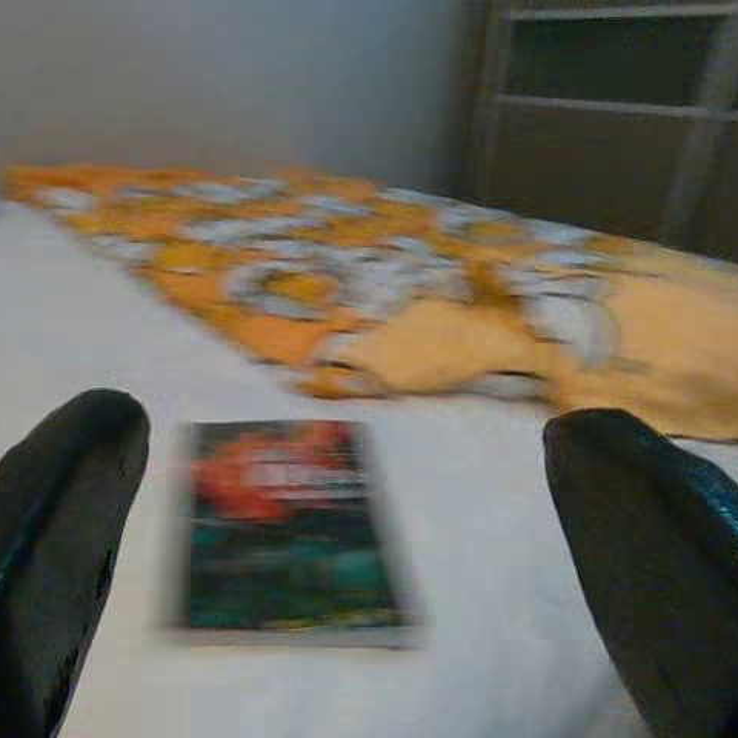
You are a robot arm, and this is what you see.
the book located at [291, 561]_width (centimetres): 13.1
closer one (the yellow-orange blanket located at [369, 288], the book located at [291, 561]): book
distance the book located at [291, 561] to the yellow-orange blanket located at [369, 288] (centimetres): 46.9
